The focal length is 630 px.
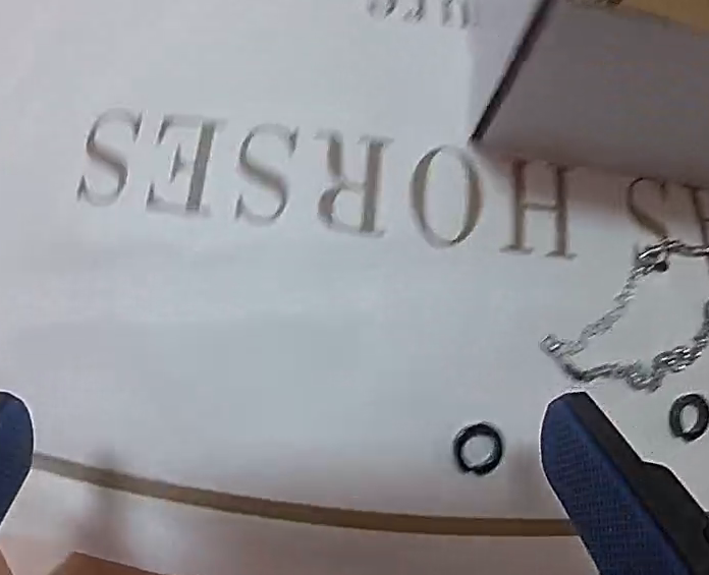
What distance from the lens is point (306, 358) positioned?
15.8cm

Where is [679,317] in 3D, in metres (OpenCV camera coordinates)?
(0.097, 0.011, 0.168)

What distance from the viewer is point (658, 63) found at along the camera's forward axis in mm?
121

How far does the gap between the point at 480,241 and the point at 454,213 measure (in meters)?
0.011

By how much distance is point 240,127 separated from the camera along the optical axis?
17.0 cm

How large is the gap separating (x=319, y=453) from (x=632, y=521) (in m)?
0.087

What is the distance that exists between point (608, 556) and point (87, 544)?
0.124 meters

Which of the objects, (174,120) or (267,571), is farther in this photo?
(174,120)

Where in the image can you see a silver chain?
(651, 329)

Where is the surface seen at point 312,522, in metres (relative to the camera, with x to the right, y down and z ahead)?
(-0.009, 0.060, 0.150)

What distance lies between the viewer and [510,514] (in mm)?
154

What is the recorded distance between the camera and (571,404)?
11.2 cm

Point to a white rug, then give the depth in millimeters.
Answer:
(177,34), 176 millimeters

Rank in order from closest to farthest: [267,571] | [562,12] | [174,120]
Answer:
[562,12], [267,571], [174,120]

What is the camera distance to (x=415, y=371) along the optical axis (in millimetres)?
160

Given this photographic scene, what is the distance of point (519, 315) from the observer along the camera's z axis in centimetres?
16.5

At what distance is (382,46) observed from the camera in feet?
0.589

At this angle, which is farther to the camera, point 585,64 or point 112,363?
point 112,363

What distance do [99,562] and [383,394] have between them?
0.284 ft
